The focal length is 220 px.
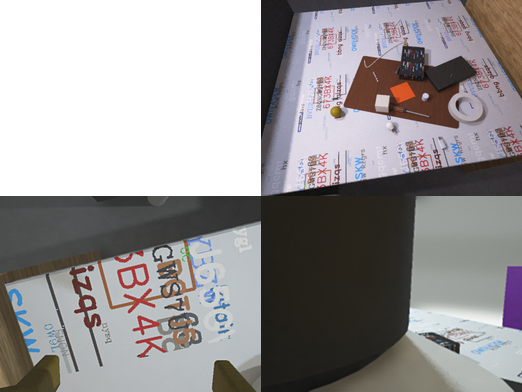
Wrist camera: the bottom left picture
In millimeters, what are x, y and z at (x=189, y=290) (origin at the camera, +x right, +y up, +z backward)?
(52, 3, -194)

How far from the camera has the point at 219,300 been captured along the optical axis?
0.642ft

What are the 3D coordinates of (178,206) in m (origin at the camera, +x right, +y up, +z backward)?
(0.227, 0.410, -1.031)

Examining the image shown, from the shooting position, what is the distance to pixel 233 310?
19.8 centimetres

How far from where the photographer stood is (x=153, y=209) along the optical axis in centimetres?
103.8

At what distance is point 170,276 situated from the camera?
0.630ft

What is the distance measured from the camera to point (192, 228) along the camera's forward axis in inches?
41.43

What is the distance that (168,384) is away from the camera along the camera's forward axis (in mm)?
216

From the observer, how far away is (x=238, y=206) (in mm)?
1025

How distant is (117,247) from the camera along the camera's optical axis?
1082mm

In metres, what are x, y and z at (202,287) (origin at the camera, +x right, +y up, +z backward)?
(0.062, 0.006, -0.194)

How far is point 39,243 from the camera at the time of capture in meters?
1.087
